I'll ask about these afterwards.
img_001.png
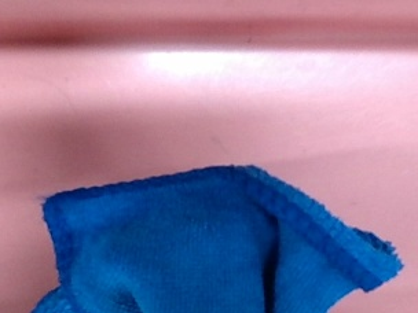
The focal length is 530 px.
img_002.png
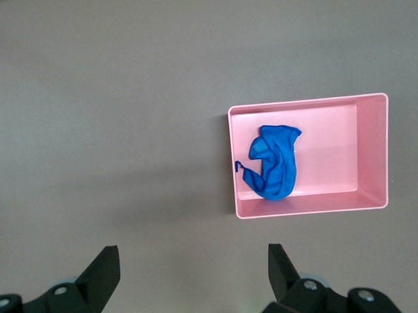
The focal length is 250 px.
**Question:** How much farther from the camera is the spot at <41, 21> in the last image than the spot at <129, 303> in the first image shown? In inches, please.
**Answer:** 17.5

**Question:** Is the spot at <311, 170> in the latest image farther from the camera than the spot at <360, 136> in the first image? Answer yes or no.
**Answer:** yes

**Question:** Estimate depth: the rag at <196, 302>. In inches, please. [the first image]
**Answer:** 5.5

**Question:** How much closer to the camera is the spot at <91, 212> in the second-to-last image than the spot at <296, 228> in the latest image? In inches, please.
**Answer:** 19.0

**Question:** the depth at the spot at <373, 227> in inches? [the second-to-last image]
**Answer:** 8.1

